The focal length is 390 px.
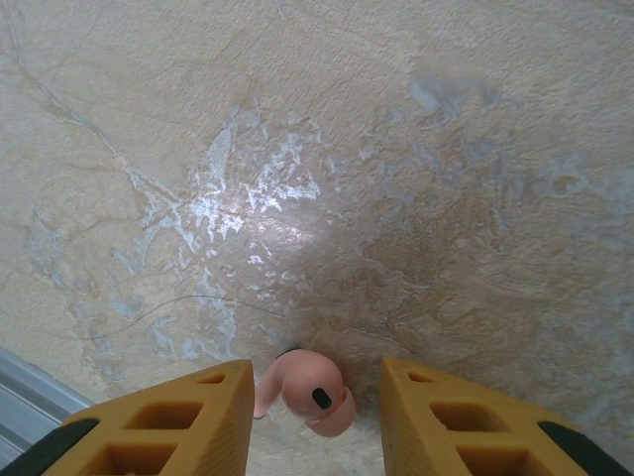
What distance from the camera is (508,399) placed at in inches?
2.81

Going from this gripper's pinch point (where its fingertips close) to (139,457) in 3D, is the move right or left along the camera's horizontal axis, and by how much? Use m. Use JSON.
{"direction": "left", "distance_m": 0.028}

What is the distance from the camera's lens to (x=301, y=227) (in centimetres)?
9.4

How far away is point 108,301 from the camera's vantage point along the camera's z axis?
4.86 inches

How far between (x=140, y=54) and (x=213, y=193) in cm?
3.9

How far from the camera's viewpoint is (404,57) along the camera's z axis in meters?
0.08

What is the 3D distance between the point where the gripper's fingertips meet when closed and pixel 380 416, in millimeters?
19

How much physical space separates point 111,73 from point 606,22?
0.11 metres

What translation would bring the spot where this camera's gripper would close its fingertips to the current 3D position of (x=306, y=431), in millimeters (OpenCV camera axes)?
(-3, 21, 15)

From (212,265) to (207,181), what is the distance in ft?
0.07

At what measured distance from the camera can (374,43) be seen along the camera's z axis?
78 millimetres

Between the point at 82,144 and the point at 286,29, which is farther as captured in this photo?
the point at 82,144

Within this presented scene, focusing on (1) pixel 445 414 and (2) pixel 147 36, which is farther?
(2) pixel 147 36

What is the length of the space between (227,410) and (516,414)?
0.05m

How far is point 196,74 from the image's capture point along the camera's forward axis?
93mm

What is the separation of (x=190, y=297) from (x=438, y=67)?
0.281 ft

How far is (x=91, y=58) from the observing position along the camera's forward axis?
0.335 ft

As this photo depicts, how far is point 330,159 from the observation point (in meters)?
0.09

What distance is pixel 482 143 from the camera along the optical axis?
76 mm

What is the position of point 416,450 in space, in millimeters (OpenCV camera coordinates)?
(17, 35, 63)

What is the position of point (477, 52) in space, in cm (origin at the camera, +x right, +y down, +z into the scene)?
(3.0, -3.4, 7.2)

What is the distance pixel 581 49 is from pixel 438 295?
0.173ft

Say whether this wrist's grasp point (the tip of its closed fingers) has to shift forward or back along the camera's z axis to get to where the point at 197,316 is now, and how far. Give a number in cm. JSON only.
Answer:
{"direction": "forward", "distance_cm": 1.8}

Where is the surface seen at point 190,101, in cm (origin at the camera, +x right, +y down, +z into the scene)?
(-3.0, -3.3, 9.5)

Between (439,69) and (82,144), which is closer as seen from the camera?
(439,69)
